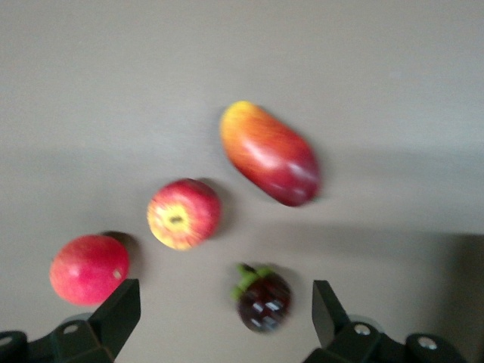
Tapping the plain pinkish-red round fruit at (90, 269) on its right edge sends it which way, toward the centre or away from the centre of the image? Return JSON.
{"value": "away from the centre"}
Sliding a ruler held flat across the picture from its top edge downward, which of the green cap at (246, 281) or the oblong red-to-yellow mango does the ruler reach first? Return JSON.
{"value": "the oblong red-to-yellow mango"}
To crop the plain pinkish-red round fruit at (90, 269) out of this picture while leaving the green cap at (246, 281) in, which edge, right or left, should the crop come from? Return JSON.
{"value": "left"}
